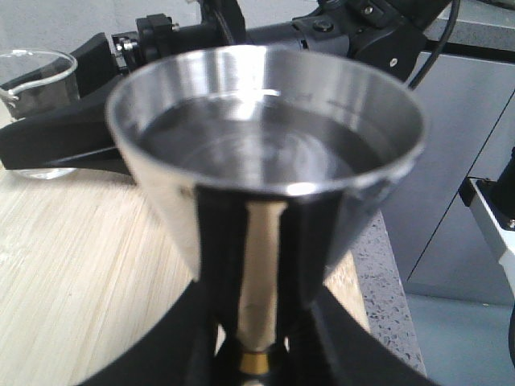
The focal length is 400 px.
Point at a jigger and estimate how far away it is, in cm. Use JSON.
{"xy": [265, 152], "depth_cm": 10.2}
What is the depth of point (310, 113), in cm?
10.2
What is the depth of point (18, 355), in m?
0.154
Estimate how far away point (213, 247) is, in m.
0.066
